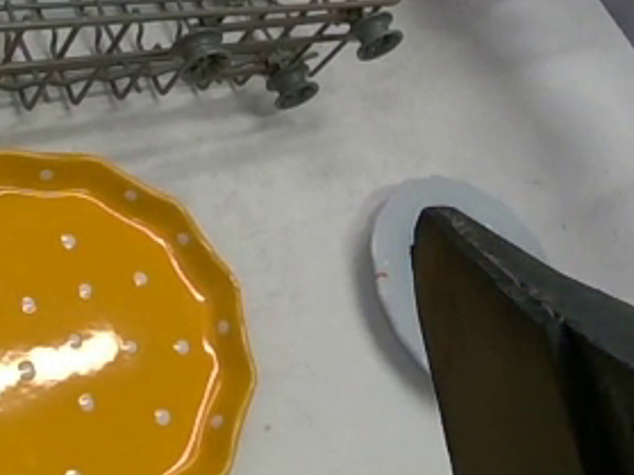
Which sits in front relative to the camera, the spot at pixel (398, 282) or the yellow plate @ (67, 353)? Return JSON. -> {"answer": "yellow plate @ (67, 353)"}
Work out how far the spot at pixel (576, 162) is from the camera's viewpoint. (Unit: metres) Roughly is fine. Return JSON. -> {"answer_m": 0.72}
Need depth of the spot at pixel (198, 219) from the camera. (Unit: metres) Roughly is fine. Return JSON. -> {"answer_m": 0.51}
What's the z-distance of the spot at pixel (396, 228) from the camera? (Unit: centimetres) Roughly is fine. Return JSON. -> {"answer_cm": 56}
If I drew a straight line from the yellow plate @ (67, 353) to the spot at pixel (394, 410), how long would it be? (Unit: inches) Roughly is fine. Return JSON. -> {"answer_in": 8}
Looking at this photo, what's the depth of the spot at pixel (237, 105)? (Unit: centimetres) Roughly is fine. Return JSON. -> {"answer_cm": 56}
